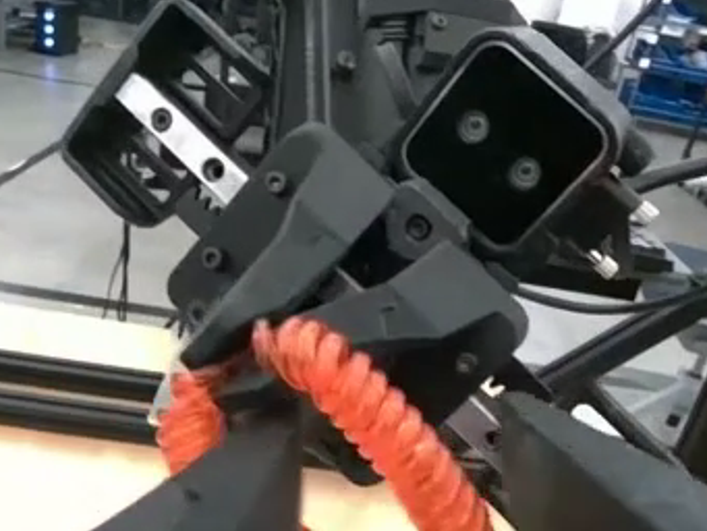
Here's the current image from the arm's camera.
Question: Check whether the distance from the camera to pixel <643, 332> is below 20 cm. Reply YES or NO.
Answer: NO.

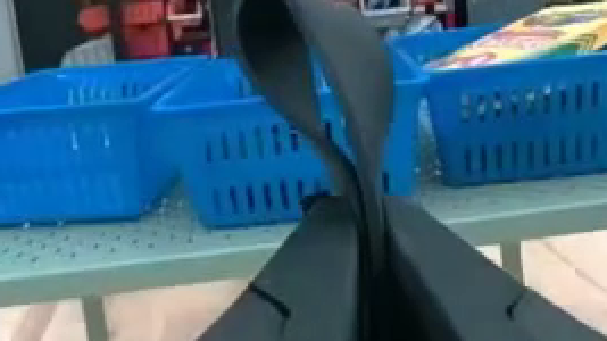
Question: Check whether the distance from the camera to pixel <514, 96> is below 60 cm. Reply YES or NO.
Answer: YES.

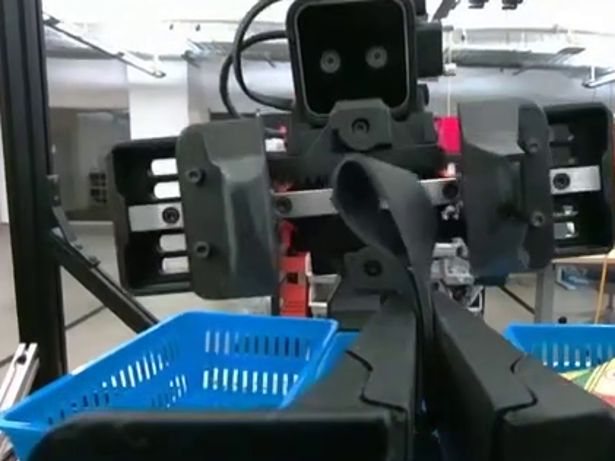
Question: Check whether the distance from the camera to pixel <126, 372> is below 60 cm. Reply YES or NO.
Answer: YES.

